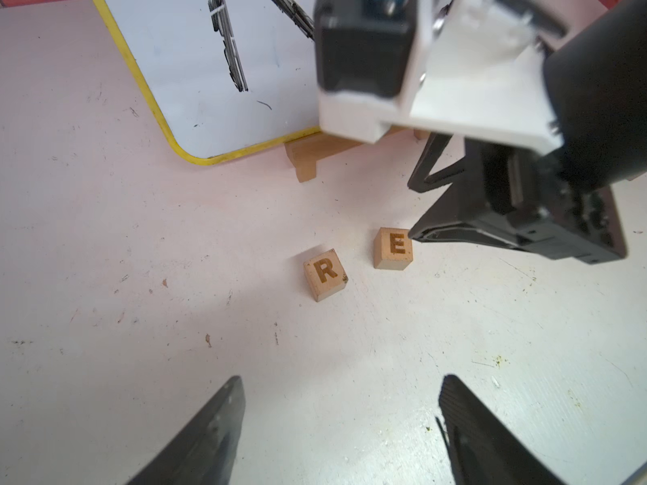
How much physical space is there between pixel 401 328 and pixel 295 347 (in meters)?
0.095

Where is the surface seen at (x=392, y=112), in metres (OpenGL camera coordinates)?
(0.024, 0.042, -0.092)

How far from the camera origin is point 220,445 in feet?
0.270

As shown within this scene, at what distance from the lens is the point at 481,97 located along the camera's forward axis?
9.4cm

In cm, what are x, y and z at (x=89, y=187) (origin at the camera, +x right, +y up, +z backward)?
(-22.7, 5.0, -28.1)

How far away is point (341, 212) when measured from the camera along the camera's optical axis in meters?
0.284

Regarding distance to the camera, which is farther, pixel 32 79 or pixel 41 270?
pixel 32 79

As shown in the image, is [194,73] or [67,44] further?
[67,44]

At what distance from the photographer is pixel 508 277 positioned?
266 millimetres

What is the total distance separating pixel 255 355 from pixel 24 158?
0.296 meters

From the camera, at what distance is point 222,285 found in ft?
0.827

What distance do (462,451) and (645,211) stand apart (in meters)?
0.429

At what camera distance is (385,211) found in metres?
0.286

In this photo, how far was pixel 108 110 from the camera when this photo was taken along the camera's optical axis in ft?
1.039

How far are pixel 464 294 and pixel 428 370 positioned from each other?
7.7cm

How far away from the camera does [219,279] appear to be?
0.254 m

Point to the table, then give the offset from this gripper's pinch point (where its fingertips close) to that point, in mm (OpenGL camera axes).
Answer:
[121, 335], offset (-170, -22, -139)

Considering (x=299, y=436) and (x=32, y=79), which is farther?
(x=32, y=79)
